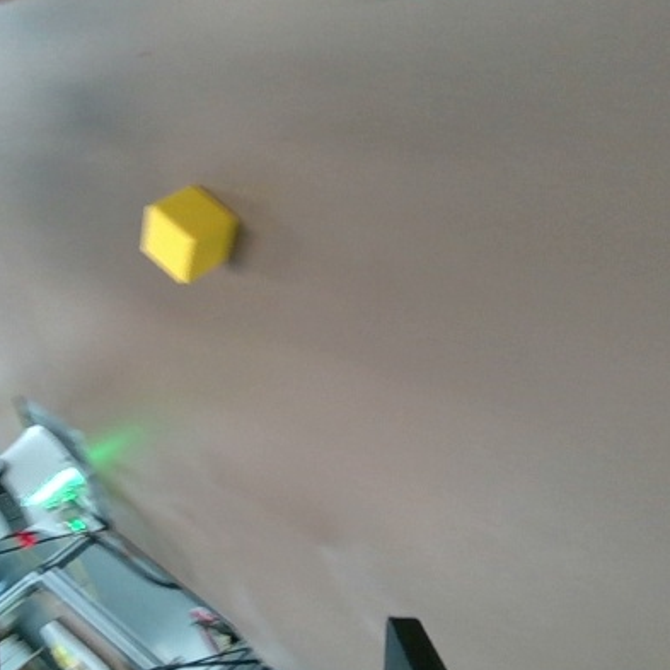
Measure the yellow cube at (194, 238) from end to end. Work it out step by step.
True size ≈ 7.1 cm
Endpoints: (157, 201), (221, 265)
Size in the image = sqrt((221 - 157)^2 + (265 - 201)^2) = 91 px
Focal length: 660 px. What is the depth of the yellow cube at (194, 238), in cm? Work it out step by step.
Distance from the camera = focal length * true size / size in the image = 660 * 7.1 / 91 = 51.5 cm
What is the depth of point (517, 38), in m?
0.314
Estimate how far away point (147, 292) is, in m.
0.670
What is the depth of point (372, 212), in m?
0.427
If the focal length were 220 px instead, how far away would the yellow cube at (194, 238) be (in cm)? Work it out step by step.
Distance from the camera = focal length * true size / size in the image = 220 * 7.1 / 91 = 17.2 cm
